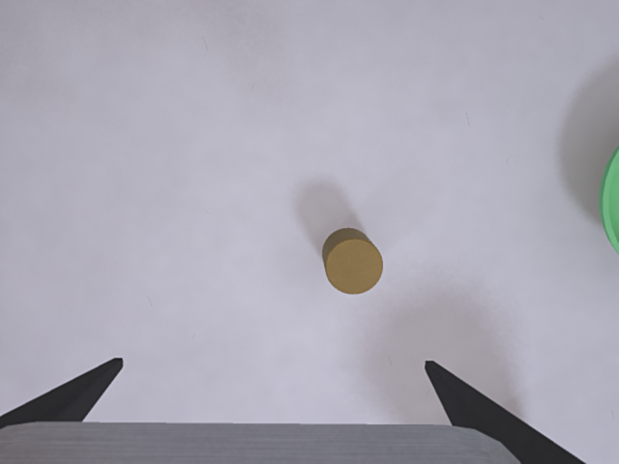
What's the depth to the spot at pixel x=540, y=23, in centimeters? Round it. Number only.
23
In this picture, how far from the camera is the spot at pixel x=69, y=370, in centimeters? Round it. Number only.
26
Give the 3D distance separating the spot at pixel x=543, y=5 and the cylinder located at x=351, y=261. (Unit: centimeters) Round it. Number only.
17
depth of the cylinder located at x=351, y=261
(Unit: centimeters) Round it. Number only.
22
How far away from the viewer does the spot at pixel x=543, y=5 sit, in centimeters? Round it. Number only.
23
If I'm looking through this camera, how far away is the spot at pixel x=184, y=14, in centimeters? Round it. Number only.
23
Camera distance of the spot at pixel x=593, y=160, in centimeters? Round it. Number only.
24
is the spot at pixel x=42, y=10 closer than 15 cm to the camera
No
